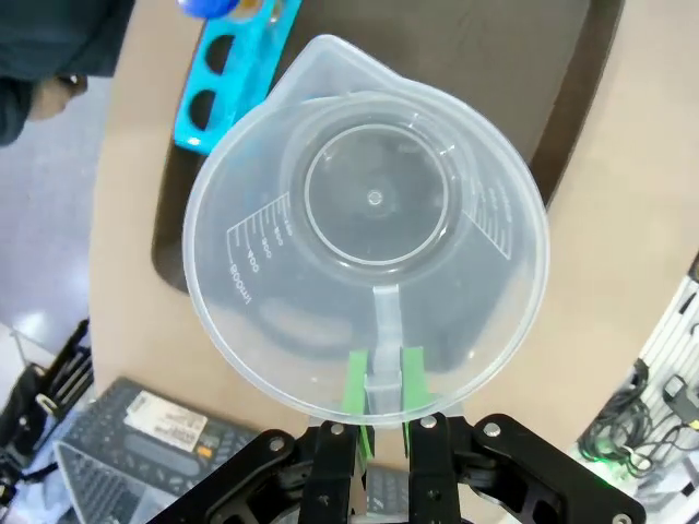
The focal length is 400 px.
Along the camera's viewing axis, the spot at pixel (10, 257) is 137.4cm out.
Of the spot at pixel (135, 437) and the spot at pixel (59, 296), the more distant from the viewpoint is the spot at pixel (59, 296).
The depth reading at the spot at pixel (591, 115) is 27.0cm.
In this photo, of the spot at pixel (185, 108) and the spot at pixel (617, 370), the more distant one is the spot at pixel (617, 370).
